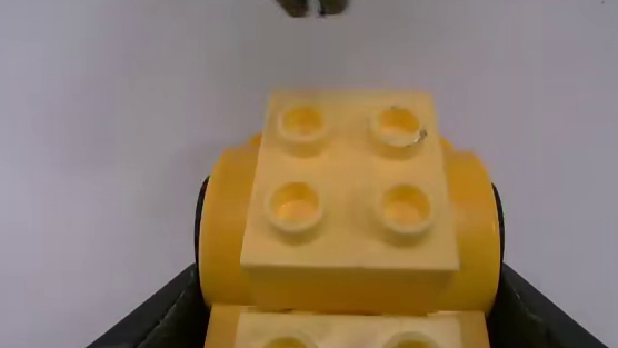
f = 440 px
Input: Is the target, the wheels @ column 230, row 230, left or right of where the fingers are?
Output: left
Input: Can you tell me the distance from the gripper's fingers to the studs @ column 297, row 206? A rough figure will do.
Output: 3 centimeters
